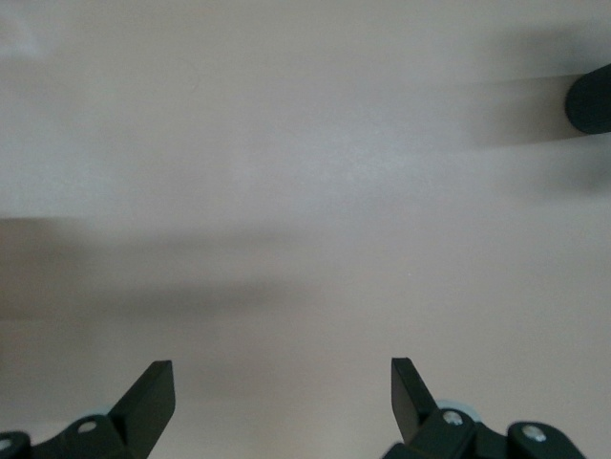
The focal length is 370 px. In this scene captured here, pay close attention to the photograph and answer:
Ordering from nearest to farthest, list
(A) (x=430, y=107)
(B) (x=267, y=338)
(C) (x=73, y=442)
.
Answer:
(C) (x=73, y=442)
(A) (x=430, y=107)
(B) (x=267, y=338)

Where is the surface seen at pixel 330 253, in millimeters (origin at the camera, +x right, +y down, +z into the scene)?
(37, 37, 601)

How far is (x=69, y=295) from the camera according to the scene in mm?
611

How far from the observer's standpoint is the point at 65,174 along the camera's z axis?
1.932 ft

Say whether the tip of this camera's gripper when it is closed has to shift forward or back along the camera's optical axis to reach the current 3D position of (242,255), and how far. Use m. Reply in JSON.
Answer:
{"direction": "forward", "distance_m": 0.438}

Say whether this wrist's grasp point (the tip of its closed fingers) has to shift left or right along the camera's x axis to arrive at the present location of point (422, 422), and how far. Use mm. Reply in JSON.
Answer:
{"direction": "right", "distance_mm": 46}

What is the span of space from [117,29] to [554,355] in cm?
88.1

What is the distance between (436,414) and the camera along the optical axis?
10.6cm

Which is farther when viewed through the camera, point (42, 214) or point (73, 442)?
point (42, 214)

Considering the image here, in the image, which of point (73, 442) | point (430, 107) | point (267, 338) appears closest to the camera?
point (73, 442)

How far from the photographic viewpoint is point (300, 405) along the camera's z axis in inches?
24.79

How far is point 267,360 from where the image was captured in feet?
2.038

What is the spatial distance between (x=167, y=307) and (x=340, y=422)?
1.159ft

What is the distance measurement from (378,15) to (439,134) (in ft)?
0.668

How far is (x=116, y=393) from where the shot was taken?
629 millimetres

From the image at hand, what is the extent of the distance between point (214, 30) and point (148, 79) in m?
0.128

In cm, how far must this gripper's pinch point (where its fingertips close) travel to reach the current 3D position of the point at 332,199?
44.4

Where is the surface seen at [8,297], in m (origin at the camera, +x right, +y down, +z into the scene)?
(-0.501, 0.112, 0.611)

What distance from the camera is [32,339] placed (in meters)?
0.619

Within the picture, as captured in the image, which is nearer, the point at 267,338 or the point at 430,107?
the point at 430,107

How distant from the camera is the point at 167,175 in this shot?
58.8 cm

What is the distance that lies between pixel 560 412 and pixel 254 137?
69.4 centimetres

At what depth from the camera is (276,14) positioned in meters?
0.561

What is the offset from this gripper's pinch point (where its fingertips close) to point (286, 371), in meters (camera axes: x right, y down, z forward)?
(-0.025, 0.177, 0.459)

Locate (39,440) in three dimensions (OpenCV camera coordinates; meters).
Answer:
(-0.467, 0.364, 0.639)

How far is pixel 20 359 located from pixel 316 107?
650 millimetres
